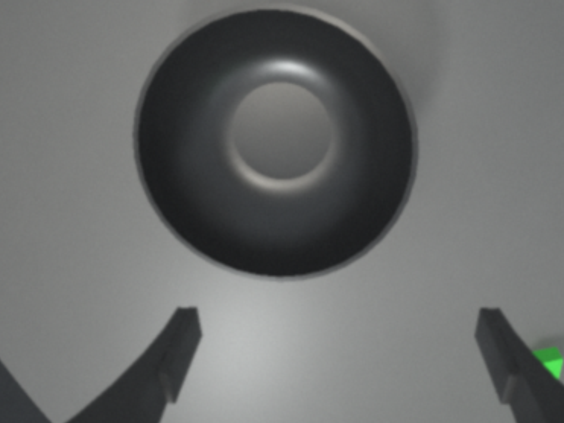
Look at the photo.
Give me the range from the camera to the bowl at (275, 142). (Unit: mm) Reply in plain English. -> Close to 259 mm.
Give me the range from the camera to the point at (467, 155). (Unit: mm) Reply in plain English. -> Close to 250 mm.
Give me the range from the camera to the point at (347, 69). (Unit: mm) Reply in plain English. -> Close to 224 mm.
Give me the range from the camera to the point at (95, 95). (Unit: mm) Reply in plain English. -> Close to 267 mm.
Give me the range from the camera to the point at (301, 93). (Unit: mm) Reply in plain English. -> Close to 245 mm.
